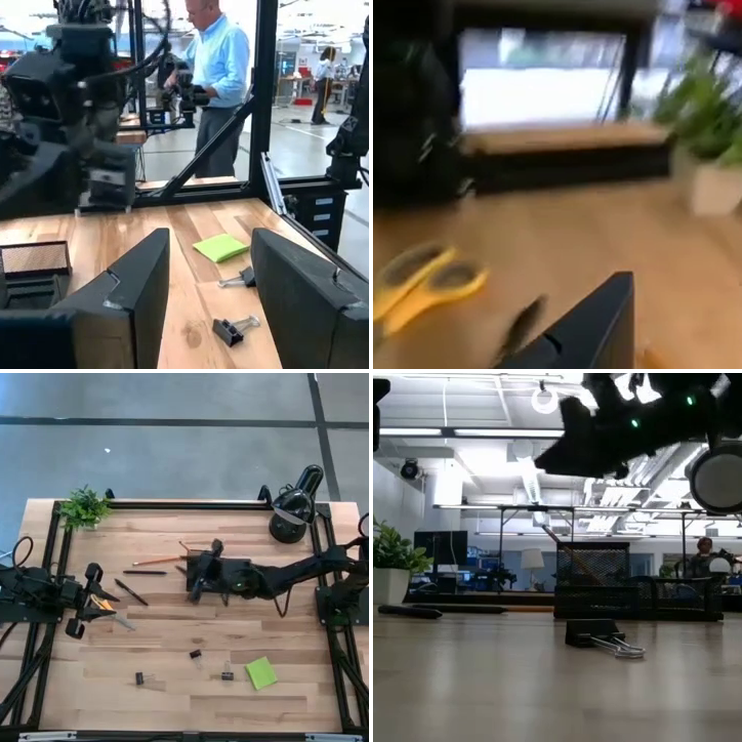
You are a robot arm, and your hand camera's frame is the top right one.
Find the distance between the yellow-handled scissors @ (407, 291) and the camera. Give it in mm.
Approx. 384mm.

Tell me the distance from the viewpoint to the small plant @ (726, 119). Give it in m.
Approx. 0.436m.

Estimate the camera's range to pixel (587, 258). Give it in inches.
Approx. 17.0in.

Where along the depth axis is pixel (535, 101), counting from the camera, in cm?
Approx. 289.4cm.

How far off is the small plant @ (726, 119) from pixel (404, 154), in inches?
Approx. 11.9in.

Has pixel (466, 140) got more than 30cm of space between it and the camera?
Yep.

